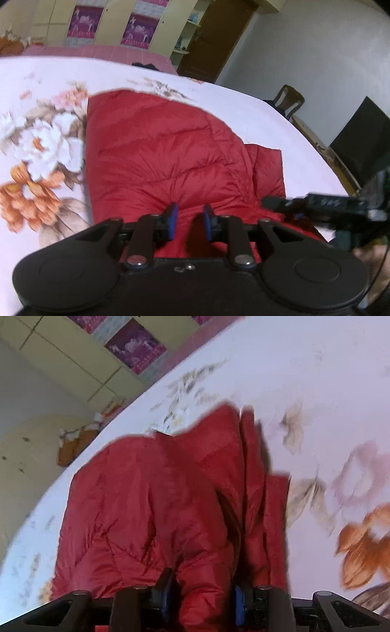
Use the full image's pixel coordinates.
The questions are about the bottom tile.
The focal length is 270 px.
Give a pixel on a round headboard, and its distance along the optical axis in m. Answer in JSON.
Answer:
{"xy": [16, 476], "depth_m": 1.557}

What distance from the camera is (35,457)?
69.23 inches

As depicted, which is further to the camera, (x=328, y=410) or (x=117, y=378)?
(x=117, y=378)

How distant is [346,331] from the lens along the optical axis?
273mm

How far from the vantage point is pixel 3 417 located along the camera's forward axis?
1718 mm

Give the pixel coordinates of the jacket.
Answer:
(144, 506)

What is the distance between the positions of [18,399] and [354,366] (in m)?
2.40

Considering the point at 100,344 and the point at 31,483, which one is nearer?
the point at 31,483

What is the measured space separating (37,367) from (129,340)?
96.4cm

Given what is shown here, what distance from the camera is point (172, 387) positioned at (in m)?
0.56

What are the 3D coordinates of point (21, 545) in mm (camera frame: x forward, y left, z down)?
(805, 612, 227)

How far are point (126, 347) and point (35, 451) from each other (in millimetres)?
1233

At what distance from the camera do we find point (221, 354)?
49.0 cm

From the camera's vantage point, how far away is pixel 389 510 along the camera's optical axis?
0.451 ft

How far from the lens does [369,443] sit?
0.574 feet

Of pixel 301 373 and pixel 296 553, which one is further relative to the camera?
pixel 301 373

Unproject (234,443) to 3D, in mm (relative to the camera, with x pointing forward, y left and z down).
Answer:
(208, -29, -23)

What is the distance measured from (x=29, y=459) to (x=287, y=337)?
6.170 feet

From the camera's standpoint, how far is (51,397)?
7.375 ft
